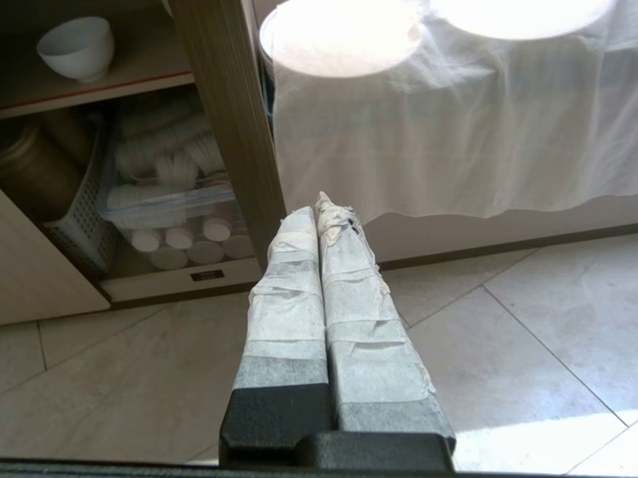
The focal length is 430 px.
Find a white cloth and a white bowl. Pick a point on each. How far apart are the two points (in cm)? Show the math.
White cloth: at (537, 125), depth ≈ 65.1 cm
White bowl: at (71, 57), depth ≈ 63.2 cm
Offset in the image plane ≈ 72.1 cm
Depth offset = 65.1 - 63.2 = 1.9 cm
Total distance = √(offset in the image plane² + depth offset²) = √(72.1² + 1.9²) = 72.1 cm
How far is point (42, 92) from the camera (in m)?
0.689
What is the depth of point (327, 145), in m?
0.662
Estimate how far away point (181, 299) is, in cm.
101.9
